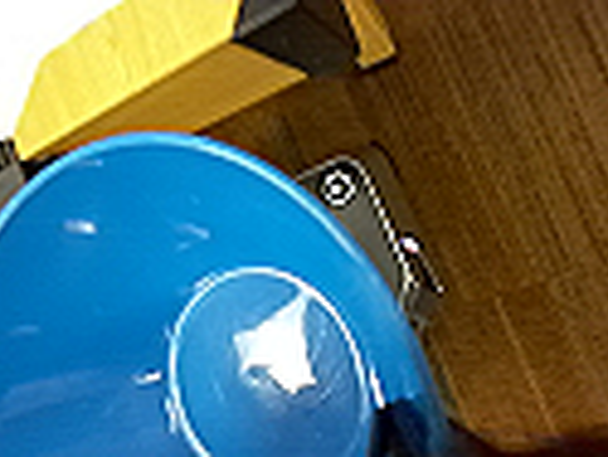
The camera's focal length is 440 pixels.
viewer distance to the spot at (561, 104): 85.1 cm.
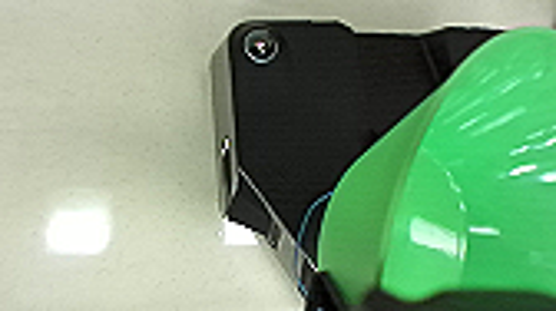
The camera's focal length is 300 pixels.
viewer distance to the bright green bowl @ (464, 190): 19.2 cm.
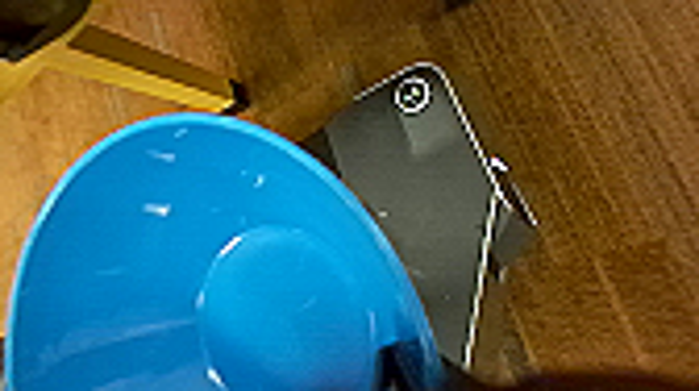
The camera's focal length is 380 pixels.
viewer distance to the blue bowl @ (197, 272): 19.2 cm.
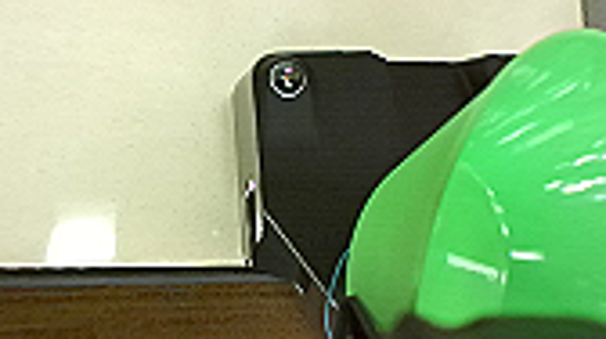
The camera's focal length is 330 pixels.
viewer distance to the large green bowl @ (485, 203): 18.8 cm.
